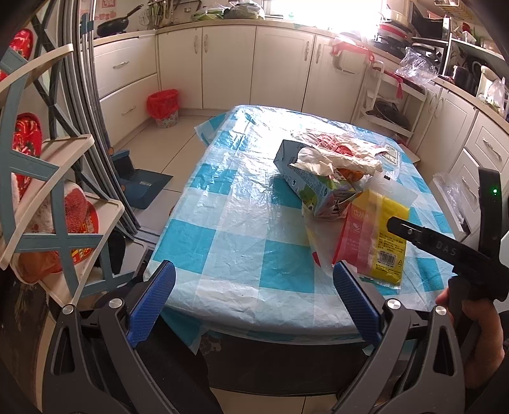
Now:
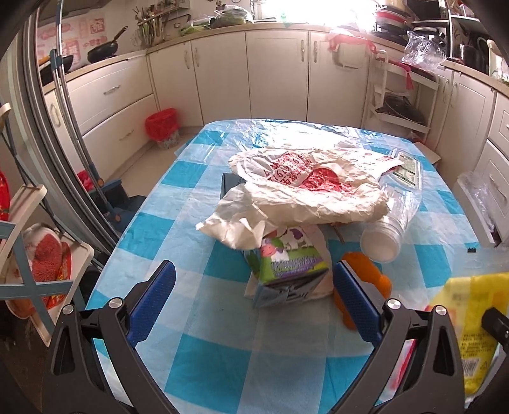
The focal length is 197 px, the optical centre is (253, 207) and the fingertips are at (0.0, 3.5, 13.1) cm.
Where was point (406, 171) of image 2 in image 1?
[390, 155]
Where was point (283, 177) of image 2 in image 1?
[324, 147]
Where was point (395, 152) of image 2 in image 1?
[383, 144]
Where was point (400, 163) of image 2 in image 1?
[386, 150]
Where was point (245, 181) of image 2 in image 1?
[307, 145]
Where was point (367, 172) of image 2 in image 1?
[368, 151]
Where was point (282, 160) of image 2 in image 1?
[322, 138]
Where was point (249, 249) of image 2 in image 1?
[326, 175]
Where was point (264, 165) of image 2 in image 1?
[313, 138]
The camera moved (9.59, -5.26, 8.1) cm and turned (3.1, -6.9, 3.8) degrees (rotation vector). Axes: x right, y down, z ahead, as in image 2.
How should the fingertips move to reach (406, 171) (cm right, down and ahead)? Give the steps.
Same point in image 1: (390, 155)
Lens distortion: too large to triangulate
Depth ≈ 16.6 cm
Right of the camera ≈ 17.1 cm
Down from the camera ≈ -4.0 cm
From the fingertips = (right, down, depth) − fingertips = (17.1, -4.0, 16.6) − (0.0, 3.5, 13.1) = (17.1, -7.5, 3.5) cm
Between the fingers? no
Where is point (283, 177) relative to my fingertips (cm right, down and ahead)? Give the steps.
Same point in image 1: (324, 147)
Lens distortion: too large to triangulate
Depth ≈ 16.0 cm
Right of the camera = (x − centre x) × depth ÷ focal length = (283 − 253) × 16.0 ÷ 197 = 2.4 cm
Down from the camera = (y − centre y) × depth ÷ focal length = (177 − 207) × 16.0 ÷ 197 = -2.4 cm
From the fingertips = (right, down, depth) − fingertips = (2.4, -2.4, 16.0) − (0.0, 3.5, 13.1) = (2.4, -5.9, 2.9) cm
Between the fingers? no
